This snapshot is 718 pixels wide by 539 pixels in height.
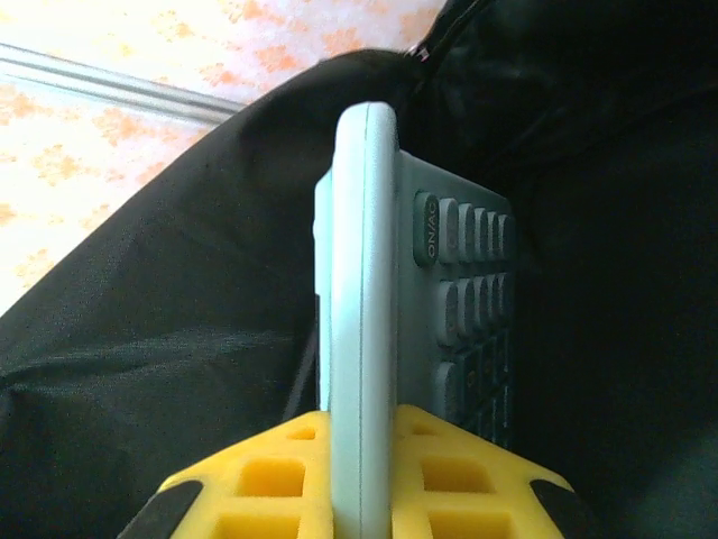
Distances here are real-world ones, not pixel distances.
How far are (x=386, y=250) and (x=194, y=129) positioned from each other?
67.7cm

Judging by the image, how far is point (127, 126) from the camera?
0.61m

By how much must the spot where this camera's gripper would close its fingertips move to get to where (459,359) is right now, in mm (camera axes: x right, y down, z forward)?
(26, -9, 27)

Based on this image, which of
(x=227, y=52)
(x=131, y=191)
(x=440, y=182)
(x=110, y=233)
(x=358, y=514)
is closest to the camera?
(x=358, y=514)

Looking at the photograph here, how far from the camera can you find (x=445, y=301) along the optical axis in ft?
0.36

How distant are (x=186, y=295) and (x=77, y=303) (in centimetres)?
3.7

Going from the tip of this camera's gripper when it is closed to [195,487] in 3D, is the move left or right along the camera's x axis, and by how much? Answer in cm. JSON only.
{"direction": "left", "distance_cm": 2.4}

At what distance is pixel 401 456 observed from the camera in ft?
0.23

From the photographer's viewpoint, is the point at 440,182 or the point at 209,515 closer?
the point at 209,515

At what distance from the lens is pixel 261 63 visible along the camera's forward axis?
1.841 ft

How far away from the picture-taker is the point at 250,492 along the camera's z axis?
7.2 cm

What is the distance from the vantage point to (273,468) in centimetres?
7.1

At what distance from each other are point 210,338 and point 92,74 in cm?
58.4

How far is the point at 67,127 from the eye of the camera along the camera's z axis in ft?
1.90

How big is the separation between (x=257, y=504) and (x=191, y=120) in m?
0.68

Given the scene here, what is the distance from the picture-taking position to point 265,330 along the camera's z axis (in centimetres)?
17.7

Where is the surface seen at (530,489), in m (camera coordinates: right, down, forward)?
(0.023, 0.031, 0.061)

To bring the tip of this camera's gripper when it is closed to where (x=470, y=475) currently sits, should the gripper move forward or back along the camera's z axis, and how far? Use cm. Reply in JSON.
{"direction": "back", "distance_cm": 2.3}

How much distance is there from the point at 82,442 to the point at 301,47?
0.50 metres

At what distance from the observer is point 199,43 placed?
52.6 centimetres

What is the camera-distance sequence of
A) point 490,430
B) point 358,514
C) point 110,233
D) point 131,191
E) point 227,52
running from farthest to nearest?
1. point 131,191
2. point 227,52
3. point 110,233
4. point 490,430
5. point 358,514

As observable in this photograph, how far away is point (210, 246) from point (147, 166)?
51.9 cm

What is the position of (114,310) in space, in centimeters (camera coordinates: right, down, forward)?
(-9.2, 1.6, 16.1)

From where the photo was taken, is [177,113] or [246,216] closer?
[246,216]

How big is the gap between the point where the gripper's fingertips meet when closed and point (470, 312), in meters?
0.05

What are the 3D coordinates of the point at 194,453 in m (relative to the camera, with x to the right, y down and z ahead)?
(-0.060, 0.067, 0.155)

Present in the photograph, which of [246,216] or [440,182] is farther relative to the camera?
[246,216]
